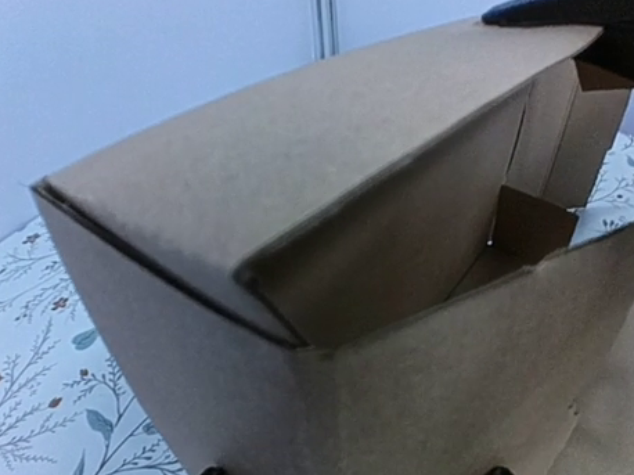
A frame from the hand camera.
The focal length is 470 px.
(1) Need the closer of point (591, 21) and point (283, 453) to the camera.
Solution: Closer: point (283, 453)
(2) i need the depth for point (622, 168)
Solution: I'd estimate 16.6 in.
(3) Which of point (139, 205) or point (550, 50) is the shorter distance from the camera?
Solution: Closer: point (139, 205)
(4) Quick one: point (223, 413) nearer the lens than point (483, 36)?
Solution: yes
(5) What distance is there between point (622, 168) and point (139, 205)?
Solution: Around 19.9 in.
(6) What is the distance between point (591, 21) and point (483, 36), measured point to point?
Solution: roughly 1.2 in
